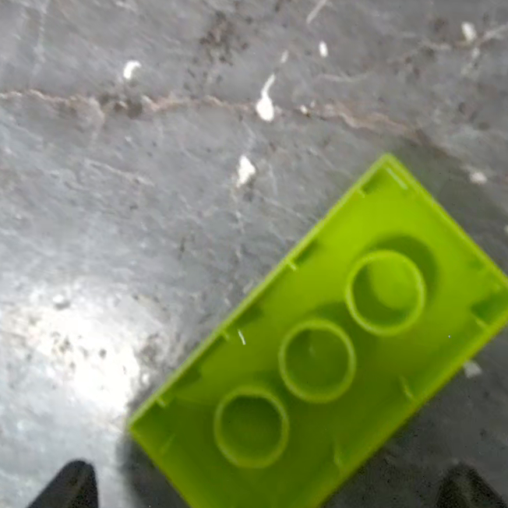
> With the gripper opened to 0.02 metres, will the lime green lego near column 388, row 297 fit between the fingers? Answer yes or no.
No.
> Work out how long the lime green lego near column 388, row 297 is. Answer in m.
0.065
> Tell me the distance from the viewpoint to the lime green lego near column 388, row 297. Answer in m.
0.090
